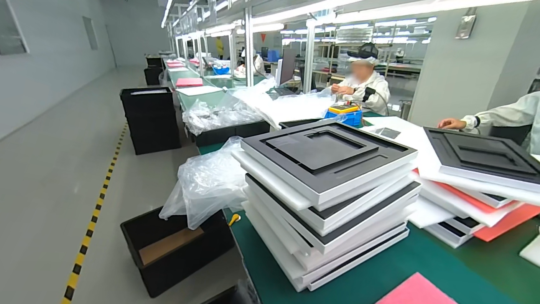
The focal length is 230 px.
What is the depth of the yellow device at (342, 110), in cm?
136.3
